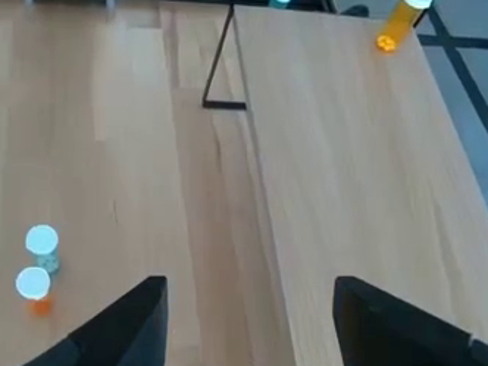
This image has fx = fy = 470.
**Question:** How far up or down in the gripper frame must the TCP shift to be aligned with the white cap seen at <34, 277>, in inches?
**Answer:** down by 4.9

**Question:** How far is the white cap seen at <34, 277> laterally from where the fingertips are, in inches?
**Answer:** left by 5.8

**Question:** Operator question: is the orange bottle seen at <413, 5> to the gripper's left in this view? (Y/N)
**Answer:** N

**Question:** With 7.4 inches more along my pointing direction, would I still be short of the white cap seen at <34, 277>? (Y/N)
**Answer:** Y

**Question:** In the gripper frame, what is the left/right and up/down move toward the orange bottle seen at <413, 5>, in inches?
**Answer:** right by 7.3, then up by 3.6

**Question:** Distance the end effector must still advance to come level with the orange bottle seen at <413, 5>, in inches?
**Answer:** 14.7

